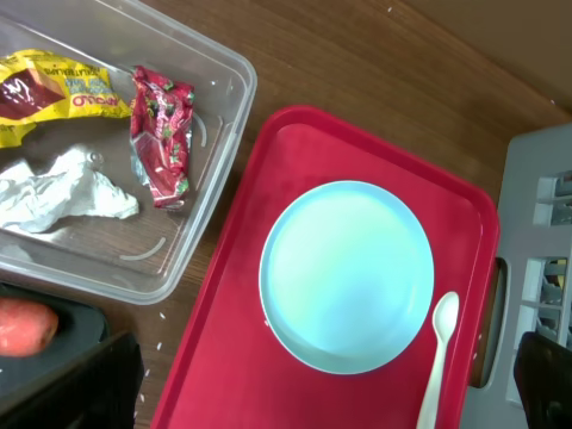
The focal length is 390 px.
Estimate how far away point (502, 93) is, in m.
0.51
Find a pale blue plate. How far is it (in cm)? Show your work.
Location: (347, 274)
Opposite edges: (346, 181), (346, 374)
Span in the image = 374 - 181 = 193 px
Physical span ≈ 18.7 cm
Depth = focal length × physical span / span in the image = 390 × 18.7 / 193 = 37.8 cm
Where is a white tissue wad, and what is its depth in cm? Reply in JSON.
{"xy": [57, 196], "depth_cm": 29.6}
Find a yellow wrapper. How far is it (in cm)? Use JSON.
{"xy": [32, 97], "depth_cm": 26.9}
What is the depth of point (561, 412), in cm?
8.0
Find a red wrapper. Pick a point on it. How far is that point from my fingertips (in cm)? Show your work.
Where the fingertips would meet: pixel (327, 352), depth ≈ 9.5 cm
Red wrapper: pixel (163, 136), depth ≈ 32.7 cm
Forward = object depth - fingertip depth = 32.7 - 9.5 = 23.2 cm
Right of the fingertips ≈ -14.1 cm
Down from the fingertips ≈ -10.1 cm
Straight-line distance = √(forward² + right² + down²) = √(23.2² + (-14.1)² + (-10.1)²) = 29.0 cm
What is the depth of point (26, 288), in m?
0.29
